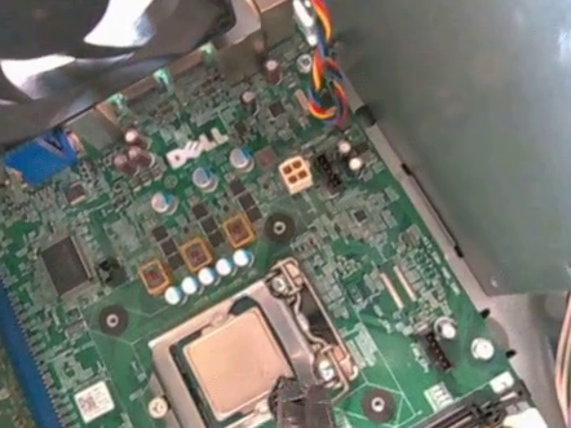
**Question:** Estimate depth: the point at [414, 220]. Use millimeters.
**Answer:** 206 mm

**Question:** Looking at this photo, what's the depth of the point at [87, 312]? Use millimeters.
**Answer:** 205 mm

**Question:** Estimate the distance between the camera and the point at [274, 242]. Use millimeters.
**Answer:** 206 mm

